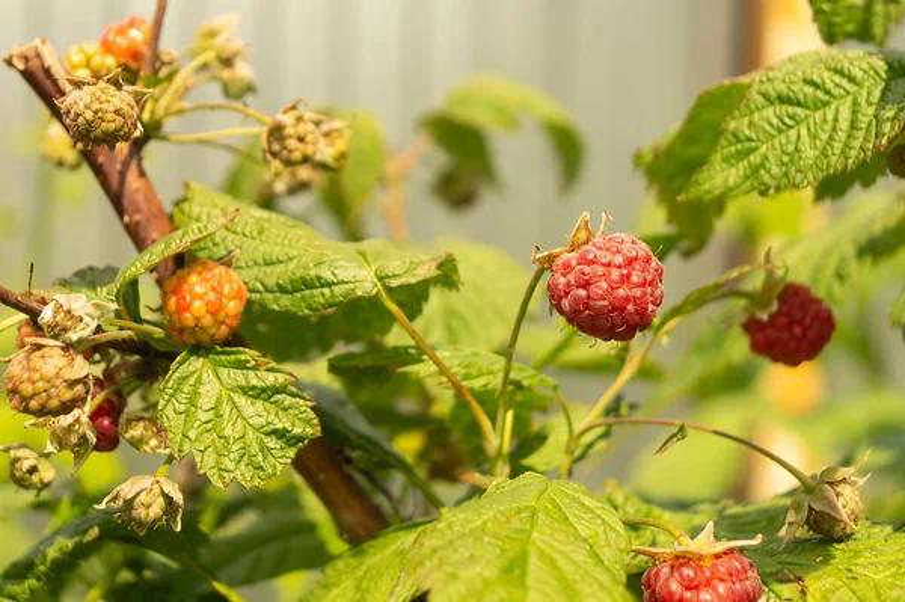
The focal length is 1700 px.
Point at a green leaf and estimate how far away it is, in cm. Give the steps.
Location: (311, 260)
Endpoints: (175, 218), (453, 287)
Apparent size = √((453 − 175)² + (287 − 218)²) = 286 px
Physical size ≈ 5.0 cm
Depth = focal length × physical size / apparent size = 1700 × 5.0 / 286 = 29.7 cm
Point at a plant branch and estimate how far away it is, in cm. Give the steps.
Location: (159, 225)
Endpoints: (23, 49), (367, 537)
Apparent size = √((367 − 23)² + (537 − 49)²) = 597 px
Physical size ≈ 10.9 cm
Depth = focal length × physical size / apparent size = 1700 × 10.9 / 597 = 31.0 cm
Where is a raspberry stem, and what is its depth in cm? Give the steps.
Location: (700, 427)
Endpoints: (582, 427), (815, 482)
Apparent size = √((815 − 582)² + (482 − 427)²) = 239 px
Physical size ≈ 4.0 cm
Depth = focal length × physical size / apparent size = 1700 × 4.0 / 239 = 28.5 cm
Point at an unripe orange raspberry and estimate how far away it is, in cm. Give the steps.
Location: (204, 304)
Endpoints: (168, 332), (237, 275)
Apparent size = √((237 − 168)² + (332 − 275)²) = 89 px
Physical size ≈ 1.5 cm
Depth = focal length × physical size / apparent size = 1700 × 1.5 / 89 = 28.7 cm
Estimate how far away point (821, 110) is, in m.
0.302
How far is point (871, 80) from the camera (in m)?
0.302
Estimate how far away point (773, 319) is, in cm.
33.4
